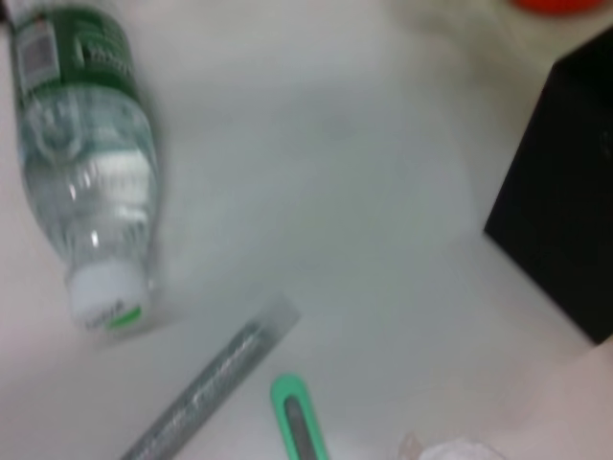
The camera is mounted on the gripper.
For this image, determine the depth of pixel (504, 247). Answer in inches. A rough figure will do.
10in.
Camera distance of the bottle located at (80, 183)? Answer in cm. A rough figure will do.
25cm.
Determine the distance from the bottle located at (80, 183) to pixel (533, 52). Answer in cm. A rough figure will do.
24cm.
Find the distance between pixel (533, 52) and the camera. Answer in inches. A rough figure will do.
13in.
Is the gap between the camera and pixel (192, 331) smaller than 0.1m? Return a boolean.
False
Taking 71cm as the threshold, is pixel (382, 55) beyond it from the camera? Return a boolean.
False
